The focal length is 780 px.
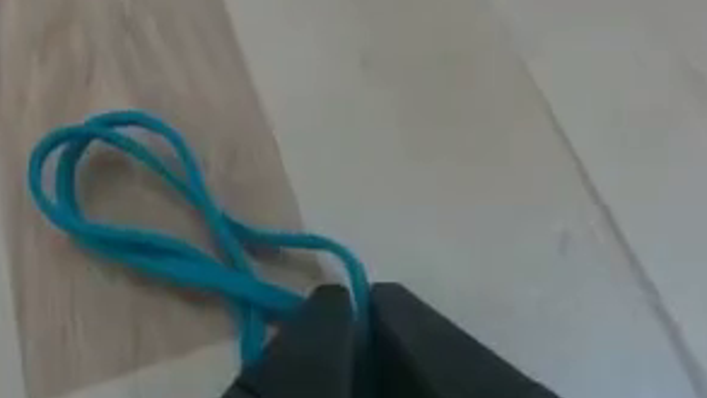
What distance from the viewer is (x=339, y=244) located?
103mm

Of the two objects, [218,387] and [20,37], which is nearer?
[218,387]

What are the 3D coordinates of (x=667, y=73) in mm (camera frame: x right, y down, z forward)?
(44, -18, 115)

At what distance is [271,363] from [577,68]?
0.211 feet

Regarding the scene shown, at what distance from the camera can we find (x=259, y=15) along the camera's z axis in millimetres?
121

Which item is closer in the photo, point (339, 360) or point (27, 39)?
point (339, 360)

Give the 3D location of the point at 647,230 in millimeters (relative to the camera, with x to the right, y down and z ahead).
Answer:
(37, 4, 104)

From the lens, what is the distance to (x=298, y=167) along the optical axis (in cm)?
10.9

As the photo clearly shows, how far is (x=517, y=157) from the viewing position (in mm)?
109

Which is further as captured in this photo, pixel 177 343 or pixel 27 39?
pixel 27 39

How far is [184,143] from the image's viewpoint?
0.358 feet

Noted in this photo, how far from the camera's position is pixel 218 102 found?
11.4 cm

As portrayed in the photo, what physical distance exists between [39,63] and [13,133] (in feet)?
0.04

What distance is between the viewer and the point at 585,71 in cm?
11.5

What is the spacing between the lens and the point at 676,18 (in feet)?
0.39

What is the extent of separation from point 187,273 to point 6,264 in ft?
0.09

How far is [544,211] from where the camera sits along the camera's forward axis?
106 mm

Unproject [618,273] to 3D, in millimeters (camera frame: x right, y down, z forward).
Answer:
(33, 9, 102)

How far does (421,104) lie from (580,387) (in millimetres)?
43

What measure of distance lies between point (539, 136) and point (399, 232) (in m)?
0.02

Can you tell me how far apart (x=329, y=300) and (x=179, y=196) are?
2.6cm
